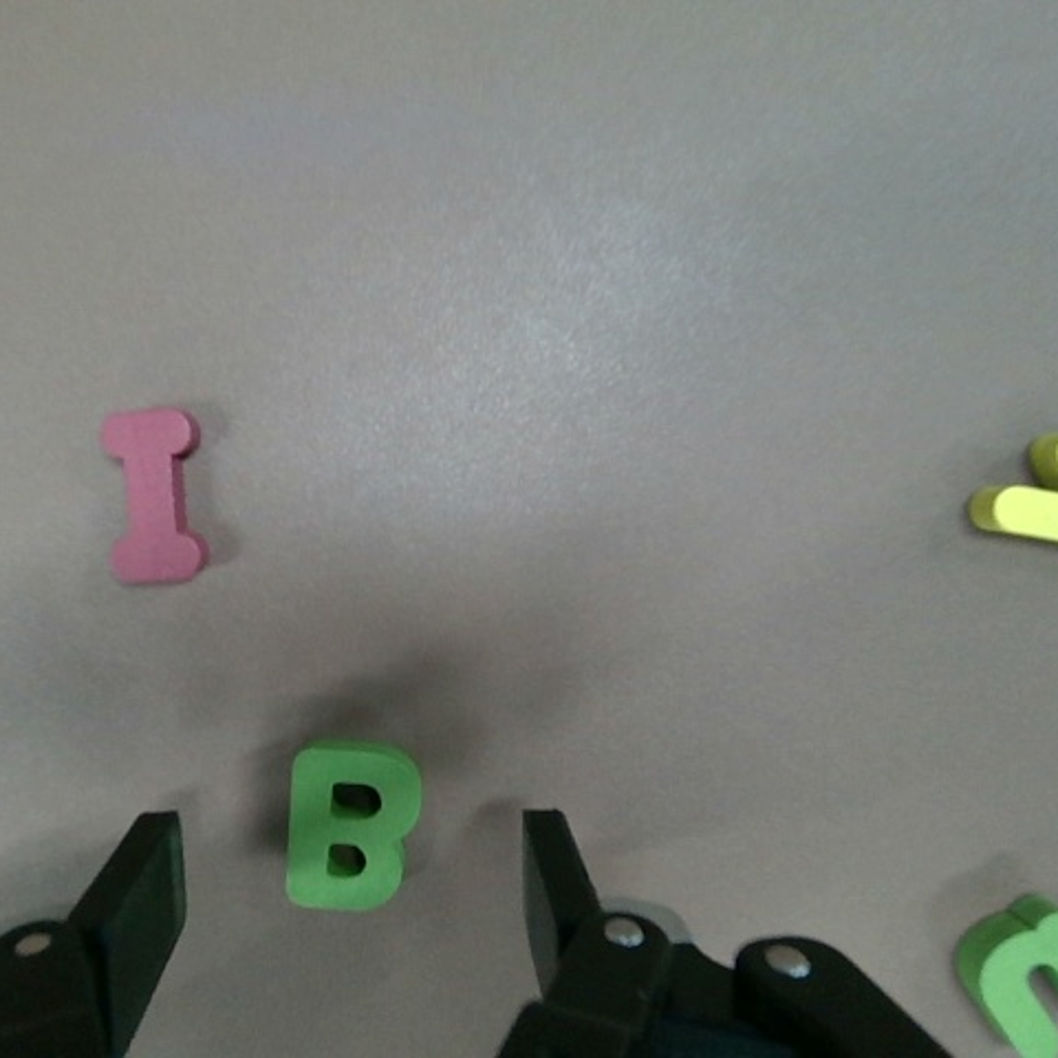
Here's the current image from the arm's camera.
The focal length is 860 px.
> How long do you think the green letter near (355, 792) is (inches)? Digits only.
1.3
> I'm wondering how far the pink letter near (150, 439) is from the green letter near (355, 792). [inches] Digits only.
3.1
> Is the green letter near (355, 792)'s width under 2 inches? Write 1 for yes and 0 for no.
1
